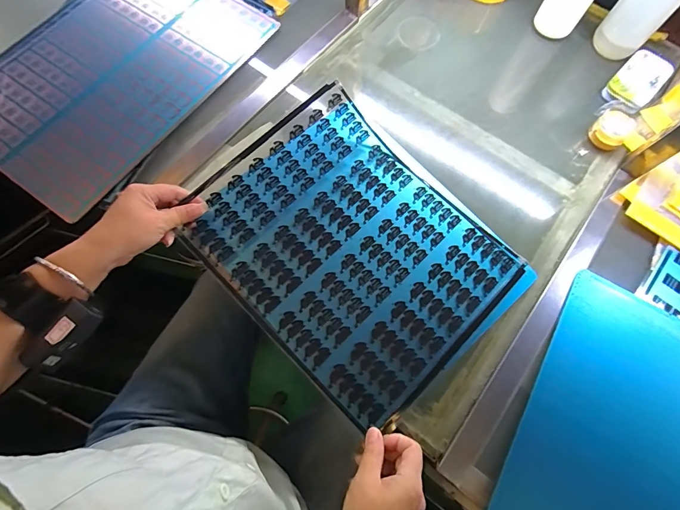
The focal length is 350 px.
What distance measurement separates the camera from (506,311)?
0.439m

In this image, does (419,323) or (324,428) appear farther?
(324,428)

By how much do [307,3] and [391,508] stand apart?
2.420ft

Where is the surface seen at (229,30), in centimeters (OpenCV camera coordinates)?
(-18.1, -36.8, 57.2)

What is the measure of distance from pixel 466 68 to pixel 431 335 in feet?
1.442

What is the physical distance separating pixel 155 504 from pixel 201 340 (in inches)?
11.96

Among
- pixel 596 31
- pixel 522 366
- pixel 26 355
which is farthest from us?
pixel 596 31

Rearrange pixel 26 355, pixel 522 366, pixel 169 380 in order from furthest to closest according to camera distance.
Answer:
pixel 169 380, pixel 522 366, pixel 26 355

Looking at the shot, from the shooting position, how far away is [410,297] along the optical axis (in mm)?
444

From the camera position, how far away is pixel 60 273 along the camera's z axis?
34.1 centimetres

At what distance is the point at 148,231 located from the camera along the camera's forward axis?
386 millimetres

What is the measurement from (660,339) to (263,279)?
0.504m

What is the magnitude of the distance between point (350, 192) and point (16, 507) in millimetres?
419

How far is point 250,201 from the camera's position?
46.1cm

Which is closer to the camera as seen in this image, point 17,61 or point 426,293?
point 426,293

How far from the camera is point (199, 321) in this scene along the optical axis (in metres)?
0.534

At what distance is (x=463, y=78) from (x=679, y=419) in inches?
21.34

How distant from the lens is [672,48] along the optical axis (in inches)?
23.27

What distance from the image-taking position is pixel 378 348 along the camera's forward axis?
0.421 m

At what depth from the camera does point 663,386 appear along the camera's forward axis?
0.423 m

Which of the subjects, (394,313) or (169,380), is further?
(169,380)

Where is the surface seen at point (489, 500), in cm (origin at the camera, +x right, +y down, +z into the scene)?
(16.2, 26.6, 37.6)

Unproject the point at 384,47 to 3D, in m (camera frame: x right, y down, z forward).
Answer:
(0.073, -0.343, 0.577)
